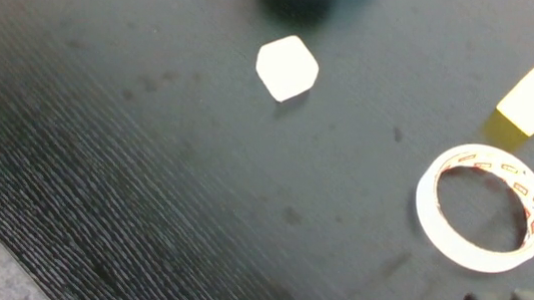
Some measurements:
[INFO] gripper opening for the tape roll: 9.1cm
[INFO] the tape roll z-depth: 45.0cm
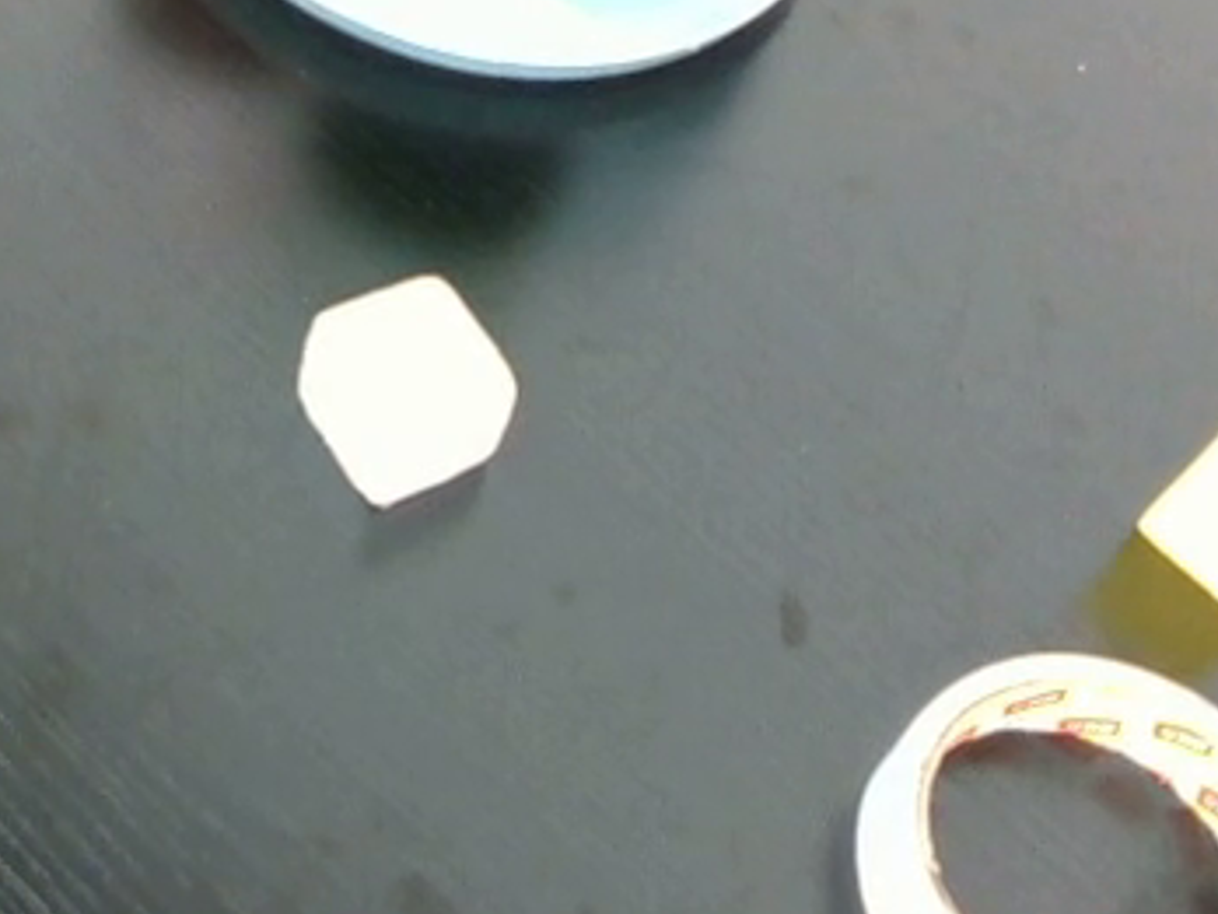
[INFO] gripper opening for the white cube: 4.3cm
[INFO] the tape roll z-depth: 44.9cm
